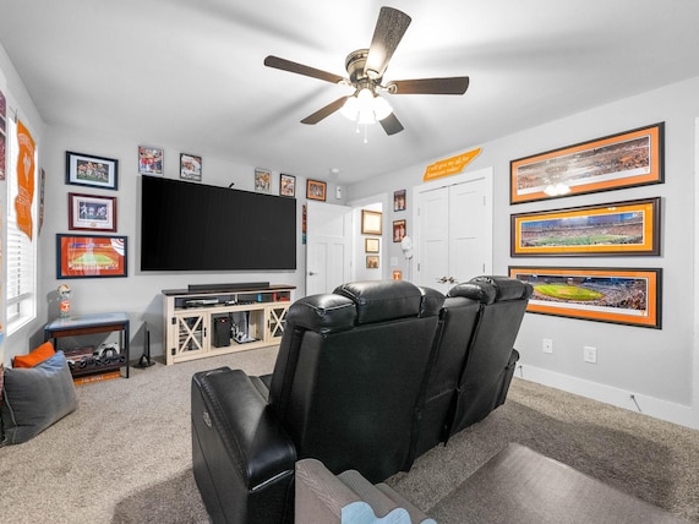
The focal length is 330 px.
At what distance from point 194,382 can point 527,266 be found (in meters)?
3.01

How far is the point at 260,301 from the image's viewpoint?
4.16 metres

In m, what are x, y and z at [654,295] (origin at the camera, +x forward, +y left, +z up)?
(2.41, -2.31, -0.25)

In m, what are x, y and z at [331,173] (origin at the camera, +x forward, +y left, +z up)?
(4.79, 0.26, 1.29)

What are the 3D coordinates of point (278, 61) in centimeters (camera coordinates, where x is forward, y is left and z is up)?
(177, 38, 107)

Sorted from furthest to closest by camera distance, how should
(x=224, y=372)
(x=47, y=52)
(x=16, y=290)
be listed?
(x=16, y=290) > (x=47, y=52) > (x=224, y=372)

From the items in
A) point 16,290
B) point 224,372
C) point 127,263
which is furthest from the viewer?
point 127,263

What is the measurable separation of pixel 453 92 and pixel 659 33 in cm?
120

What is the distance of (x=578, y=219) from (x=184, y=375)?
12.7 ft

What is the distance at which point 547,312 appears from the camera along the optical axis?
3010mm

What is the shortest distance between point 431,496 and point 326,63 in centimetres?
258

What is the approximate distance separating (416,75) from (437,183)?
1.85 meters

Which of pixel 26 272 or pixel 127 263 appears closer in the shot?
pixel 26 272

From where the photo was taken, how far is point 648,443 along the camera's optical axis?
1.99 meters

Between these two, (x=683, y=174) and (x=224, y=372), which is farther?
(x=683, y=174)

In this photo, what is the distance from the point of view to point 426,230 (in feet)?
13.7

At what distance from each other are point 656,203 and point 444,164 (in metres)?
2.08

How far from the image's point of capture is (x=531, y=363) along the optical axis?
3124mm

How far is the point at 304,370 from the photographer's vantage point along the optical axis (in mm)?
1044

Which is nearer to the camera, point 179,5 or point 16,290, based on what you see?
point 179,5

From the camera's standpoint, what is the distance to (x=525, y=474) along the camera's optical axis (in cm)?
88

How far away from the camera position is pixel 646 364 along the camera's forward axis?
244cm

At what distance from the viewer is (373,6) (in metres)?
1.71
